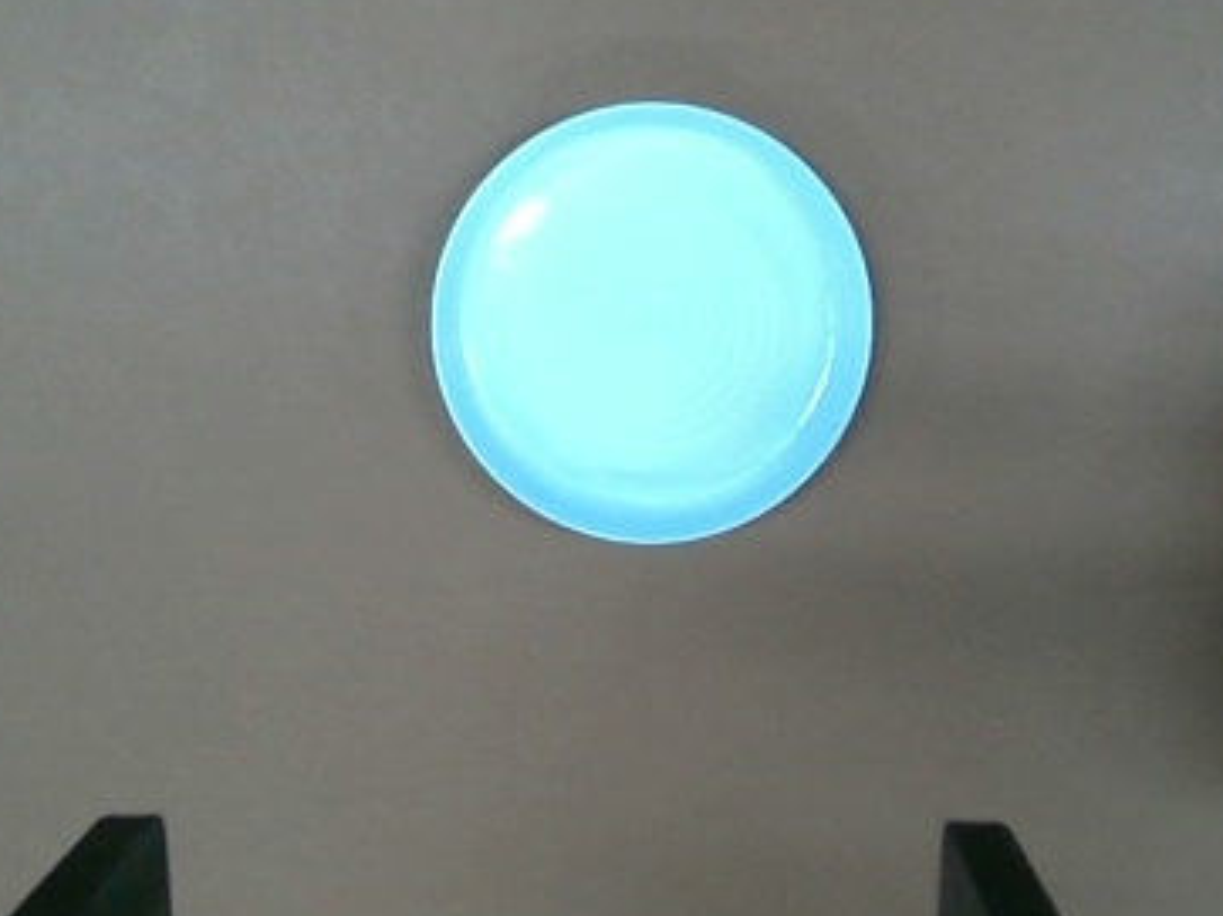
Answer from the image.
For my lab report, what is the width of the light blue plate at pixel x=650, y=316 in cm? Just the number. 18.4
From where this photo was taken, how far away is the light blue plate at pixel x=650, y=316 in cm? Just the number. 56.3
